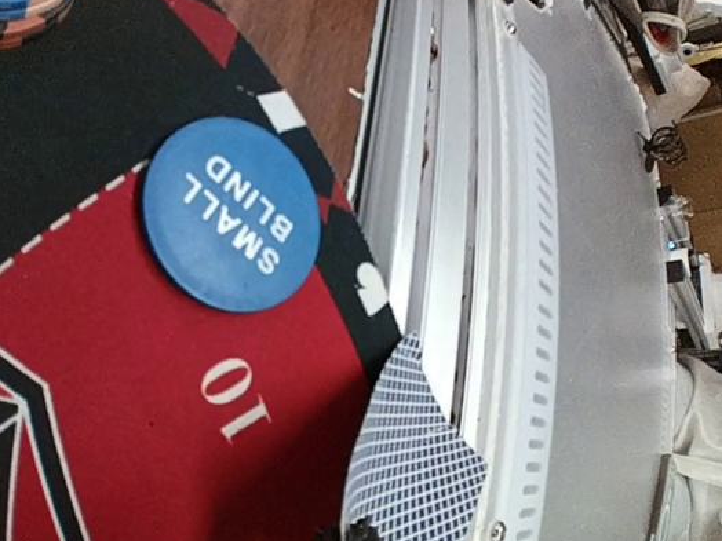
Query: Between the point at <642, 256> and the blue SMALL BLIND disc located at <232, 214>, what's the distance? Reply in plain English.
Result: Roughly 43.9 cm.
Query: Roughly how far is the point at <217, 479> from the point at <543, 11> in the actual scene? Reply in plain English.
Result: About 40.4 cm apart.
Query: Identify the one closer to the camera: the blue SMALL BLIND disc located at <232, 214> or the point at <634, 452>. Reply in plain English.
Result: the blue SMALL BLIND disc located at <232, 214>
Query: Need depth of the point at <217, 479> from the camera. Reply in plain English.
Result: Depth: 9.5 cm.
